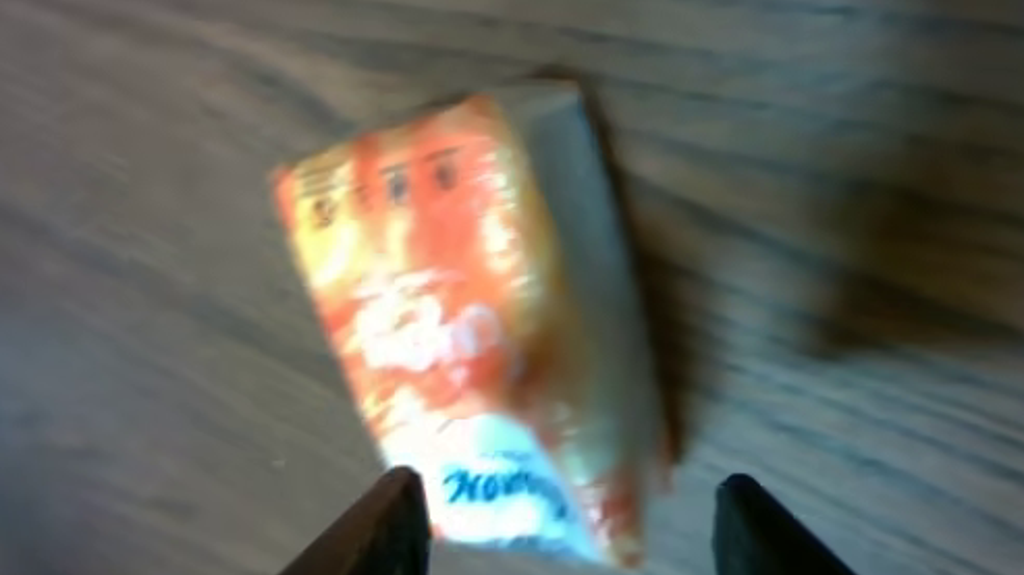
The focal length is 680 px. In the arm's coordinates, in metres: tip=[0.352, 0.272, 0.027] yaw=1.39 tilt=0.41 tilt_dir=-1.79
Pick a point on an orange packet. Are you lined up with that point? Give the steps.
Orange packet: pixel (449, 216)
Where the gripper would land: (606, 474)
Offset right in the picture ≈ -0.023 m
Offset up in the picture ≈ 0.037 m
Picture right, in the arm's axes = (cos(yaw), sin(yaw)) = (cos(1.39), sin(1.39)) = (0.180, 0.984)
Picture up, in the arm's axes = (-sin(yaw), cos(yaw)) = (-0.984, 0.180)
Move = offset right × picture right + offset up × picture up = -0.023 × (0.180, 0.984) + 0.037 × (-0.984, 0.180) = (-0.041, -0.016) m
Goal = tip + move = (0.352, 0.272) + (-0.041, -0.016) = (0.311, 0.256) m
Length of the move = √((-0.041)² + (-0.016)²) = 0.044 m
Lined up (within 0.02 m)? 0.044 ≥ 0.02, so no
